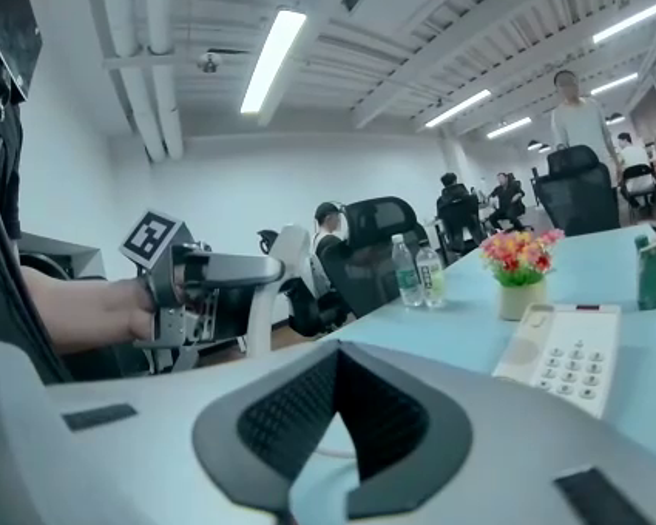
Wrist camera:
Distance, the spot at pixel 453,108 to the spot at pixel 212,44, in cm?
363.7
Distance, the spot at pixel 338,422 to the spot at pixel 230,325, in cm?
24.6
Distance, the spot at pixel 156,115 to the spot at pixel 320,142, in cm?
218.9
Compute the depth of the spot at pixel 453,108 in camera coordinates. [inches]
119.7
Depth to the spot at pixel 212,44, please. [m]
1.478
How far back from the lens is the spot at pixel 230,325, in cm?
25.8
